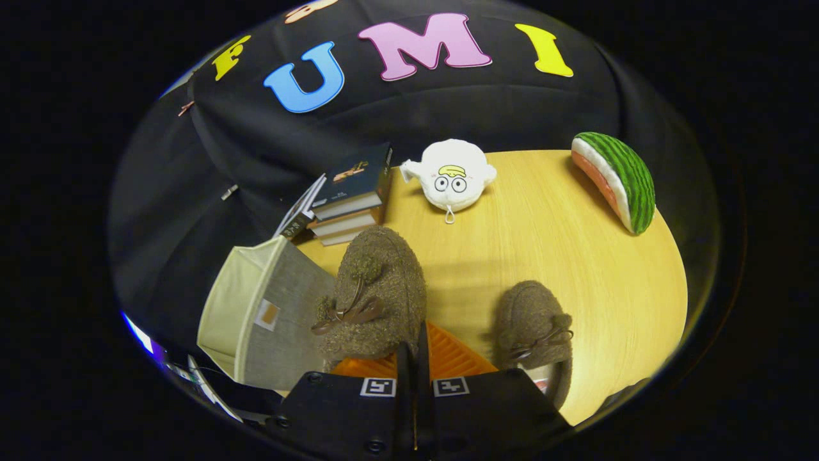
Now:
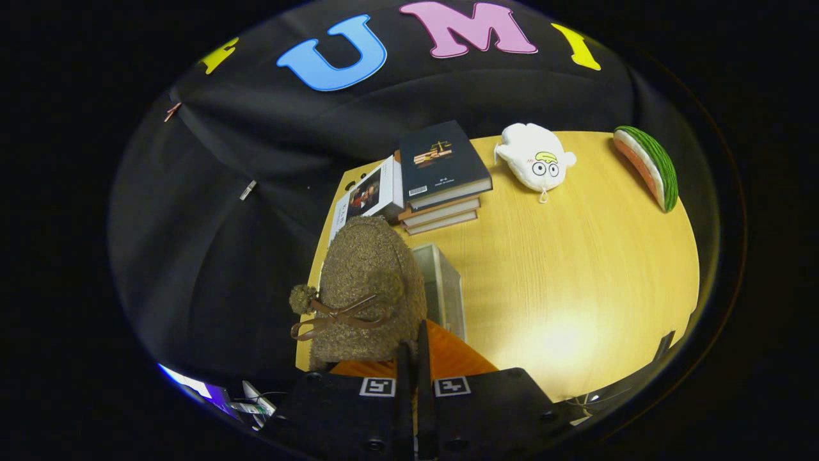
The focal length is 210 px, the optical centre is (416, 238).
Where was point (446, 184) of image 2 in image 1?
[340, 198]
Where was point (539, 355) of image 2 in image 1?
hidden
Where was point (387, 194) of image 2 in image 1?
[302, 205]
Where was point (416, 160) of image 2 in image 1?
[336, 177]
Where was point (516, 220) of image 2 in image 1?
[413, 239]
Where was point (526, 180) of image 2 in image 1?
[429, 197]
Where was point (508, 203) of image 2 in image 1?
[414, 222]
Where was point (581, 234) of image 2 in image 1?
[485, 257]
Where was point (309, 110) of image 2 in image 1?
[283, 128]
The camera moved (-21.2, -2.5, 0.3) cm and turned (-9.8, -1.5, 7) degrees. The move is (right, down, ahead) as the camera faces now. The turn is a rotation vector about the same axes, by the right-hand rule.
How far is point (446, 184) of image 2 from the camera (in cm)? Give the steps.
Same point in image 1: (340, 198)
Lens distortion: too large to triangulate
Estimated depth: about 37.5 cm
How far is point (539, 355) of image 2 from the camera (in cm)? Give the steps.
Same point in image 1: hidden, so can't triangulate
Estimated depth: about 26.3 cm
